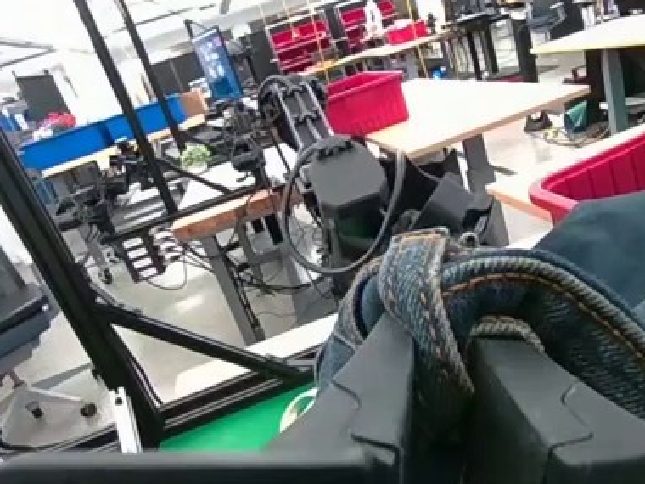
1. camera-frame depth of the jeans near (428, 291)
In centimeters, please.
9.3 centimeters
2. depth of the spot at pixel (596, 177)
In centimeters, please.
65.4 centimeters
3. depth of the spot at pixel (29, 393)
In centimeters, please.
282.1 centimeters
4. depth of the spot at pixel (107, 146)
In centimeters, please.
350.4 centimeters
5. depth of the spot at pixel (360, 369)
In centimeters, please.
7.8 centimeters
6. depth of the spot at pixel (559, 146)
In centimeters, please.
334.8 centimeters
